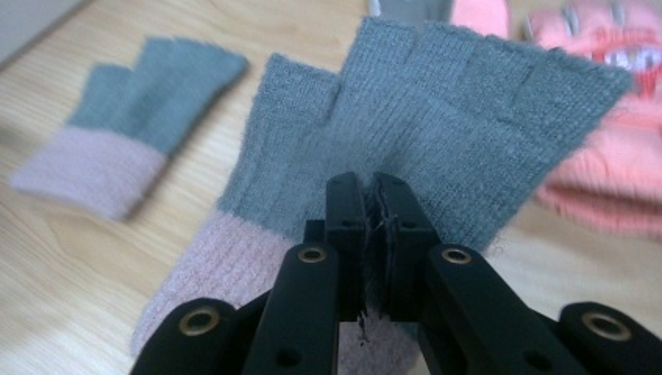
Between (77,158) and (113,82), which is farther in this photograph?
(113,82)

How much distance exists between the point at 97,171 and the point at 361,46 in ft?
0.599

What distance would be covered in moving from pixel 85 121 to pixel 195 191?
101mm

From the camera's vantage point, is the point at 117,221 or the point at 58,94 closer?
the point at 117,221

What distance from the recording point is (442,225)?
0.352ft

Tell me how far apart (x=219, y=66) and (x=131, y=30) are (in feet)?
0.351

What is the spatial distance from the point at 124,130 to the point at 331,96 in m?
0.177

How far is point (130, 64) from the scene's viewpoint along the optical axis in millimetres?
279

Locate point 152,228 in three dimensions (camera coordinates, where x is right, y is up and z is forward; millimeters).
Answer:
(-111, -26, 211)

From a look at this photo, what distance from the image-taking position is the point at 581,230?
205mm

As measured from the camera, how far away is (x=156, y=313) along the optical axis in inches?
6.05

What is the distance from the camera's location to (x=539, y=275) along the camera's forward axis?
19.3cm

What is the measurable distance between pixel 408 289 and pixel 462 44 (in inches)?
3.45

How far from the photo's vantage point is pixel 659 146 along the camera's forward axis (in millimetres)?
172

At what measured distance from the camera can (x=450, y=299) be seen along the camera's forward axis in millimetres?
60

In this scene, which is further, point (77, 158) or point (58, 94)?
point (58, 94)

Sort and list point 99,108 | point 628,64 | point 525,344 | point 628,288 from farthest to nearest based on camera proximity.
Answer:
point 99,108 > point 628,64 > point 628,288 > point 525,344

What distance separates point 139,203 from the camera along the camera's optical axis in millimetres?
219

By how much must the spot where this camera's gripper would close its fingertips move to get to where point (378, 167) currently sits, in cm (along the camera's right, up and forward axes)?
(0.8, 1.3, 1.0)

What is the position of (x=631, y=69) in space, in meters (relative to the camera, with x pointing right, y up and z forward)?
(0.187, 0.073, 0.210)

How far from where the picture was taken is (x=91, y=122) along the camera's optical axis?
0.780 feet

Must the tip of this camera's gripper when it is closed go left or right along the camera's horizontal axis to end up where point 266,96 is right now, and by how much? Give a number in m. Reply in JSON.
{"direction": "left", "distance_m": 0.035}

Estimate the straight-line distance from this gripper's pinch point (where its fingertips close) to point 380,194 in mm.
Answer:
15

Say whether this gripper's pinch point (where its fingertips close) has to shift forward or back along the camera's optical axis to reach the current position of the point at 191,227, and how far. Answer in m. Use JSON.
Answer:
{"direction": "forward", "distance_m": 0.099}

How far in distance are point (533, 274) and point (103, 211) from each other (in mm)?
253

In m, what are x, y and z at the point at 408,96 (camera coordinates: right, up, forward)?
(0.028, 0.033, 0.122)

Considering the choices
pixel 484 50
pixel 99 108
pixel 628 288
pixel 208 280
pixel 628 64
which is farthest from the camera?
pixel 99 108
